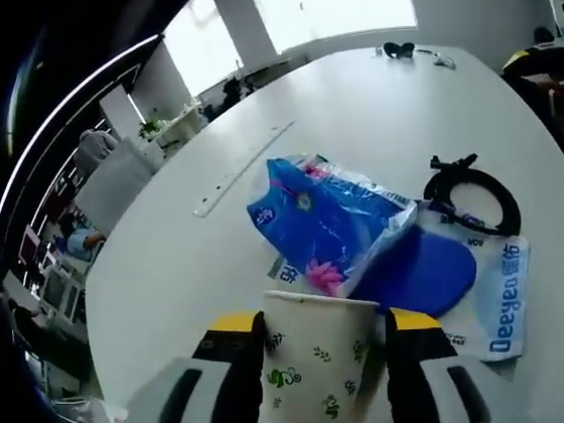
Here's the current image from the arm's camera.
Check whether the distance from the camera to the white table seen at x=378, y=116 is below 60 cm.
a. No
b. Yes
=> b
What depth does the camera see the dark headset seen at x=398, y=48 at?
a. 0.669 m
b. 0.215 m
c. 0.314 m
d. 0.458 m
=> a
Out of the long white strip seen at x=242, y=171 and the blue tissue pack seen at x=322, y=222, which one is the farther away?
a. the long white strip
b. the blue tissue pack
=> a
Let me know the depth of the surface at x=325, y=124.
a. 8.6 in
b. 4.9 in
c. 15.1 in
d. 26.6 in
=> c
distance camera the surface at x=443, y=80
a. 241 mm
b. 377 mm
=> b
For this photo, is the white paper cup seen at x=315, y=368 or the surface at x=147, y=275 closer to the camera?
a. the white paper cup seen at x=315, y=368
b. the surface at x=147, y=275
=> a
